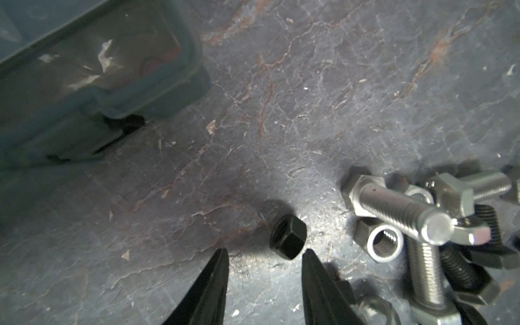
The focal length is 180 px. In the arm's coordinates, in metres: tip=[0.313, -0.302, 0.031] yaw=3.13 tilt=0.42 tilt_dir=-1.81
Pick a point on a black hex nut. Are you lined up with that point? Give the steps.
Black hex nut: pixel (287, 239)
Where the gripper would land: (258, 240)
Gap right in the image: about 0.015 m
Gap up in the image: about 0.006 m
Image right, in the arm's axes = (cos(yaw), sin(yaw)) = (cos(3.13), sin(3.13)) = (-1.000, 0.012)
Image up, in the arm's axes = (-sin(yaw), cos(yaw)) = (-0.012, -1.000)
Move = gap right * image right + gap up * image up = 0.015 * (-1.000, 0.012) + 0.006 * (-0.012, -1.000) = (-0.015, -0.006) m
Target = tip + move = (0.313, -0.302) + (-0.015, -0.006) = (0.298, -0.308) m
Distance to move = sqrt((-0.015)^2 + (-0.006)^2) = 0.016 m
Lined up (within 0.02 m)? 0.016 < 0.02, so yes
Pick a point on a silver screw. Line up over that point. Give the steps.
Silver screw: pixel (394, 205)
Where the gripper would land: (258, 240)
Gap right in the image: about 0.061 m
Gap up in the image: about 0.029 m
Image right, in the arm's axes = (cos(yaw), sin(yaw)) = (cos(3.13), sin(3.13)) = (-1.000, 0.012)
Image up, in the arm's axes = (-sin(yaw), cos(yaw)) = (-0.012, -1.000)
Move = gap right * image right + gap up * image up = 0.061 * (-1.000, 0.012) + 0.029 * (-0.012, -1.000) = (-0.061, -0.028) m
Target = tip + move = (0.313, -0.302) + (-0.061, -0.028) = (0.252, -0.330) m
Distance to move = sqrt((-0.061)^2 + (-0.028)^2) = 0.067 m
Already lined up (within 0.02 m)? 0.067 >= 0.02, so no
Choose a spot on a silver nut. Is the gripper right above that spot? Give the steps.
Silver nut: pixel (384, 243)
Where the gripper would land: (258, 240)
Gap right in the image: about 0.082 m
Gap up in the image: about -0.004 m
Image right, in the arm's axes = (cos(yaw), sin(yaw)) = (cos(3.13), sin(3.13)) = (-1.000, 0.012)
Image up, in the arm's axes = (-sin(yaw), cos(yaw)) = (-0.012, -1.000)
Move = gap right * image right + gap up * image up = 0.082 * (-1.000, 0.012) + (-0.004) * (-0.012, -1.000) = (-0.082, 0.005) m
Target = tip + move = (0.313, -0.302) + (-0.082, 0.005) = (0.231, -0.297) m
Distance to move = sqrt((-0.082)^2 + 0.005^2) = 0.082 m
Lined up (within 0.02 m)? 0.082 >= 0.02, so no
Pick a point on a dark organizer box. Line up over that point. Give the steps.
Dark organizer box: pixel (98, 70)
Where the gripper would land: (258, 240)
Gap right in the image: about -0.087 m
Gap up in the image: about 0.095 m
Image right, in the arm's axes = (cos(yaw), sin(yaw)) = (cos(3.13), sin(3.13)) = (-1.000, 0.012)
Image up, in the arm's axes = (-sin(yaw), cos(yaw)) = (-0.012, -1.000)
Move = gap right * image right + gap up * image up = -0.087 * (-1.000, 0.012) + 0.095 * (-0.012, -1.000) = (0.086, -0.096) m
Target = tip + move = (0.313, -0.302) + (0.086, -0.096) = (0.399, -0.398) m
Distance to move = sqrt(0.086^2 + (-0.096)^2) = 0.129 m
Already lined up (within 0.02 m)? 0.129 >= 0.02, so no
